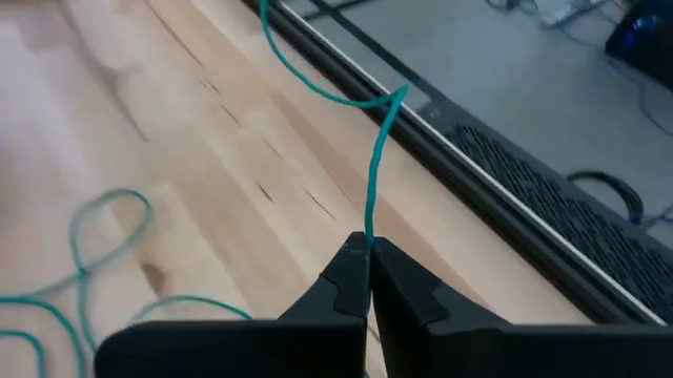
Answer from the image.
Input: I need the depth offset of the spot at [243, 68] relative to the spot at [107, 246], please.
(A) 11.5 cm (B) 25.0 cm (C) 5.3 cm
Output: A
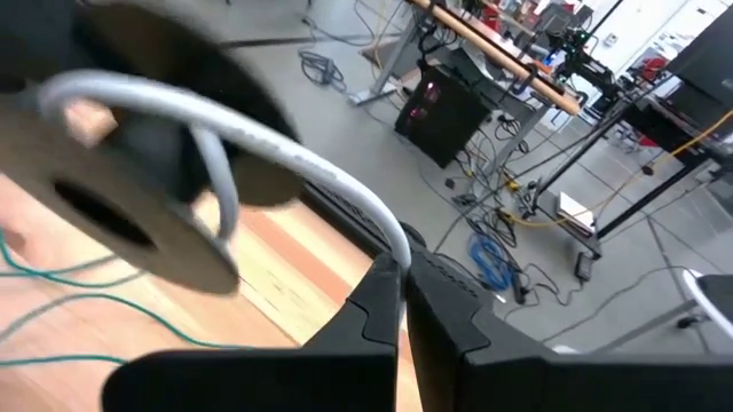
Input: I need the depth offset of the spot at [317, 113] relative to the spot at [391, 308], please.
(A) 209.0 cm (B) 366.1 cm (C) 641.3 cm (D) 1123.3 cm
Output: A
